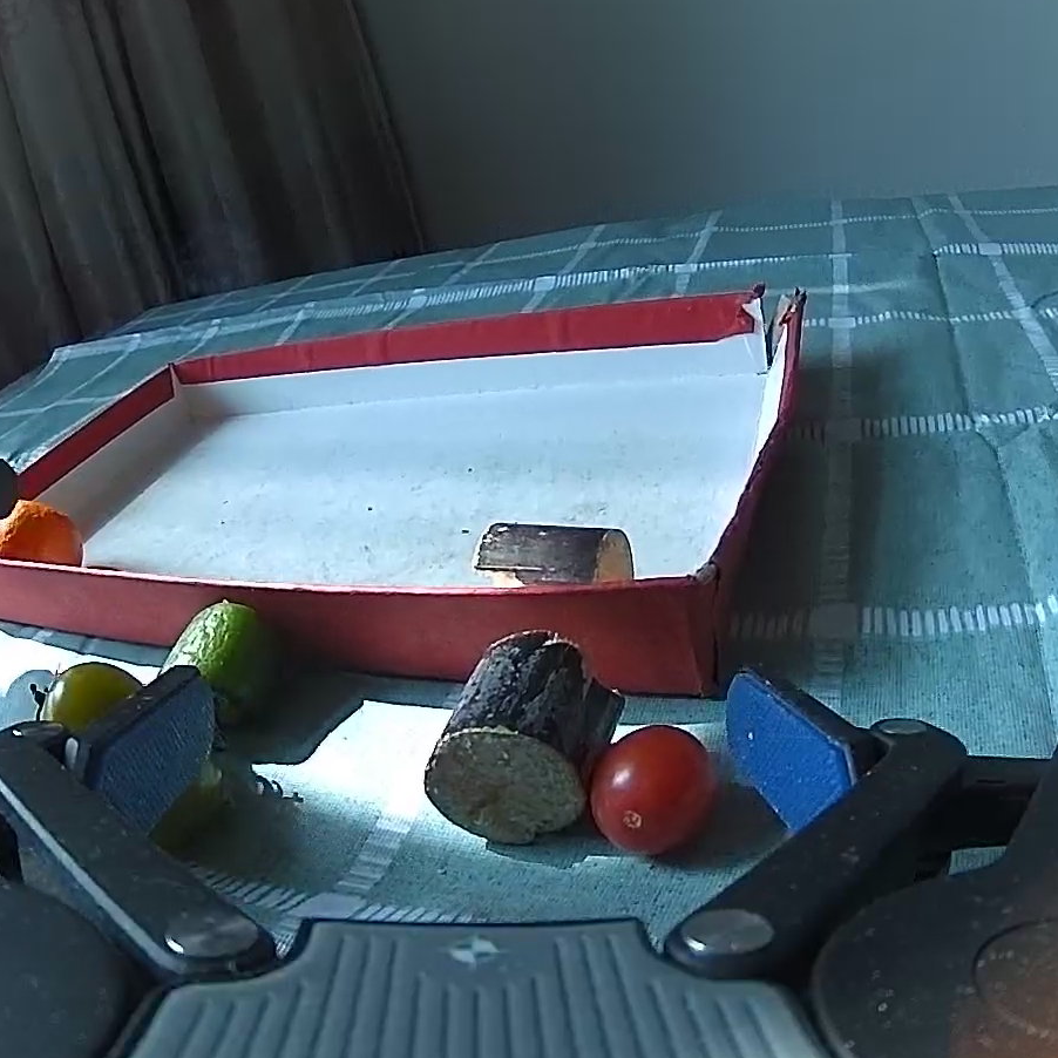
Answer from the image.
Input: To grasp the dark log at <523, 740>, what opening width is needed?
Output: 3.0 centimetres
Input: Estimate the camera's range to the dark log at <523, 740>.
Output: 16.4 centimetres
